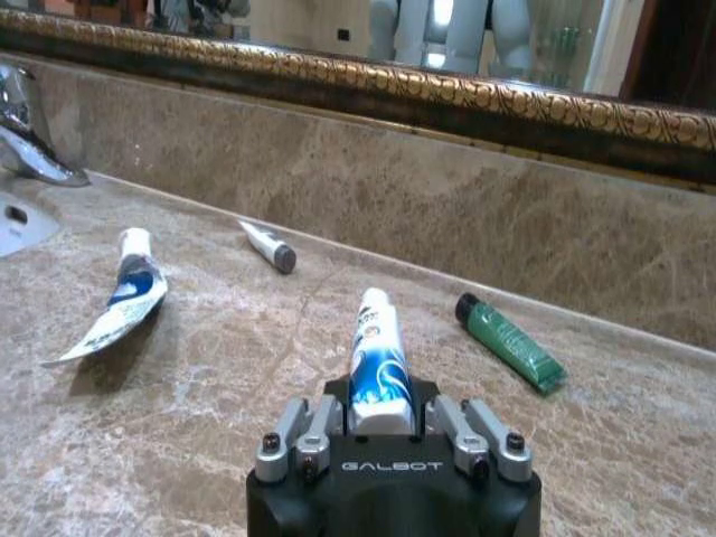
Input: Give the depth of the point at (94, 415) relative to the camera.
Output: 8.0 in.
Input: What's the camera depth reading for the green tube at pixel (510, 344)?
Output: 12.2 in.
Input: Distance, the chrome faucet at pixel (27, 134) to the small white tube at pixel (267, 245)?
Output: 15.8 in.
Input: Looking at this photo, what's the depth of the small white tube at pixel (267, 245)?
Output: 16.0 in.
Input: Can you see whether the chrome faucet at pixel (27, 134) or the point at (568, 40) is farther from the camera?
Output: The point at (568, 40).
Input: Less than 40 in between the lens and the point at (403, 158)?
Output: Yep.
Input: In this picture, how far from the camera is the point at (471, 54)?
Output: 43.1 in.
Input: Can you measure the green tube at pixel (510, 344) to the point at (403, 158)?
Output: 8.8 in.
